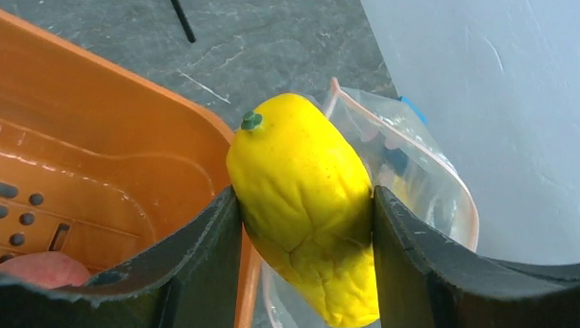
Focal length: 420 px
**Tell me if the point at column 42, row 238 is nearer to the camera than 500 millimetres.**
Yep

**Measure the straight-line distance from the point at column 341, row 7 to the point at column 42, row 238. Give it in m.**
It's about 0.566 metres.

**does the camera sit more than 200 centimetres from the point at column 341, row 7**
Nope

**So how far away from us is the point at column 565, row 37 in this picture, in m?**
It's roughly 0.544 metres from the lens.

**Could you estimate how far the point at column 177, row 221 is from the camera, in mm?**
The depth is 338 millimetres.

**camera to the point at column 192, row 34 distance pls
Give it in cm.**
That's 47.9 centimetres.

